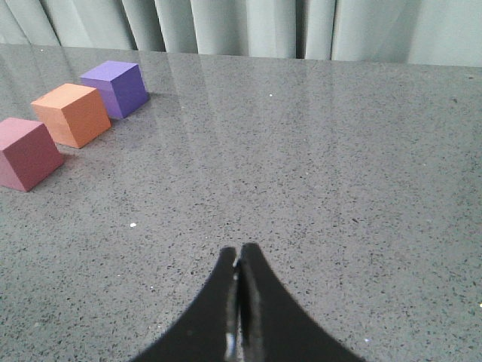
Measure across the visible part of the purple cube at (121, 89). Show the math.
Real span ≈ 8.1 cm
Edges: (103, 63), (135, 109)
Span in the image = √((135 - 103)² + (109 - 63)²) = 56 px
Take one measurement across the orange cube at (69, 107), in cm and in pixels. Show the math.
Real span ≈ 8.4 cm
Edges: (58, 87), (89, 141)
Span in the image = √((89 - 58)² + (141 - 87)²) = 62 px
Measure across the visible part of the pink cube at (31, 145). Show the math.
Real span ≈ 7.9 cm
Edges: (31, 121), (31, 188)
Span in the image = 188 - 121 = 67 px
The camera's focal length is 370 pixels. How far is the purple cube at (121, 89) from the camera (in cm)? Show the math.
Distance from the camera = focal length × real span / span in the image = 370 × 8.1 / 56 = 53.5 cm
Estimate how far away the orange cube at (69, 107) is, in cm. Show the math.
Distance from the camera = focal length × real span / span in the image = 370 × 8.4 / 62 = 50.1 cm
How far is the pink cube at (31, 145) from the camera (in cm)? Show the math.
Distance from the camera = focal length × real span / span in the image = 370 × 7.9 / 67 = 43.6 cm
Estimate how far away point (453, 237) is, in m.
0.313
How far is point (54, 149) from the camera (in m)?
0.452
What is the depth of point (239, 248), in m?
0.329
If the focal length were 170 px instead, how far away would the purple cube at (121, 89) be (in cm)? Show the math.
Distance from the camera = focal length × real span / span in the image = 170 × 8.1 / 56 = 24.6 cm
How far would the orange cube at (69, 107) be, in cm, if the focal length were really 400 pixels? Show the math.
Distance from the camera = focal length × real span / span in the image = 400 × 8.4 / 62 = 54.2 cm
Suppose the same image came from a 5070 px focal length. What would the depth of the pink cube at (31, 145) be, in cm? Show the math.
Distance from the camera = focal length × real span / span in the image = 5070 × 7.9 / 67 = 597.8 cm
